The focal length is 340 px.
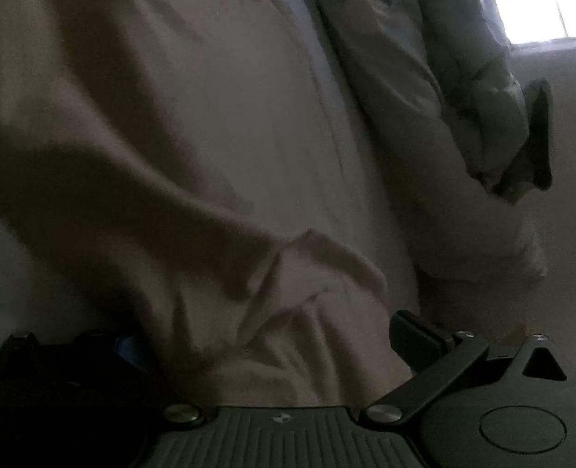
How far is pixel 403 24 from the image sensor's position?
489mm

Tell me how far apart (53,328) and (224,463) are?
0.077 meters

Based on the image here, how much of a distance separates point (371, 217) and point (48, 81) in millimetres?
444

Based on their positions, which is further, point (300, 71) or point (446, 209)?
point (446, 209)

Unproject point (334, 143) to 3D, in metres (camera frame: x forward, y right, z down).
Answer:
(0.377, 0.053, -0.102)

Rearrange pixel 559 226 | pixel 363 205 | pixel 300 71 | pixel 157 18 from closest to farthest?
pixel 157 18 → pixel 300 71 → pixel 363 205 → pixel 559 226

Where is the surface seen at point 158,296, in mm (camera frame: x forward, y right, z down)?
(118, -47, 23)

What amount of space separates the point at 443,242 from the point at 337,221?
45.8 centimetres

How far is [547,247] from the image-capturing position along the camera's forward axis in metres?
1.166

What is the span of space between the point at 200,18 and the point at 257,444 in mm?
213

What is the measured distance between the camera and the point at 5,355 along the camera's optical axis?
6.5 centimetres

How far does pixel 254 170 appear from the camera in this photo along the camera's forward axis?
0.700 feet

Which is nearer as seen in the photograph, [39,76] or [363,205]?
[39,76]

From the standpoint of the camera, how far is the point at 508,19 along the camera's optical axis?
894 millimetres

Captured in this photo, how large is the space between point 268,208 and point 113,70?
13.0 centimetres

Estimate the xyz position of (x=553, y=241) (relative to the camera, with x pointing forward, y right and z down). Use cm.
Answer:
(114.6, 113.0, 3.4)

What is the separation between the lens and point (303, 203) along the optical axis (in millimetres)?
271

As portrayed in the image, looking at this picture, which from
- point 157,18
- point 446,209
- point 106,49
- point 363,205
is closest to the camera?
point 106,49

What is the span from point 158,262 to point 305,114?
0.235 m

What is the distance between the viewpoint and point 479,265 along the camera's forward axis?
28.86 inches

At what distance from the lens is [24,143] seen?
0.252ft

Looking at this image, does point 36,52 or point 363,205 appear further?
point 363,205

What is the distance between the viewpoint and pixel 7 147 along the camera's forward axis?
75 mm
